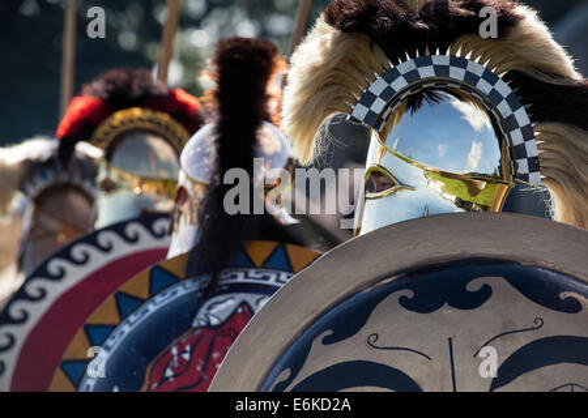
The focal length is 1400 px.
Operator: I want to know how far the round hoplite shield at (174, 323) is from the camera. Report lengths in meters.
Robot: Approx. 2.86 m
